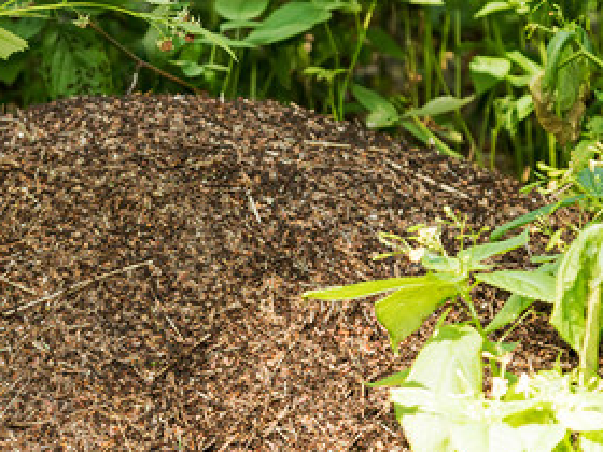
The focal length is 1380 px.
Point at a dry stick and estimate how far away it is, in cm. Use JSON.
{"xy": [74, 289], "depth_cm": 128.8}
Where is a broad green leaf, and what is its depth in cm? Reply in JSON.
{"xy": [440, 392], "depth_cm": 93.6}
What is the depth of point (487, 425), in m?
0.888
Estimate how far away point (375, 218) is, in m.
1.352
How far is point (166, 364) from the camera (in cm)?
124.0
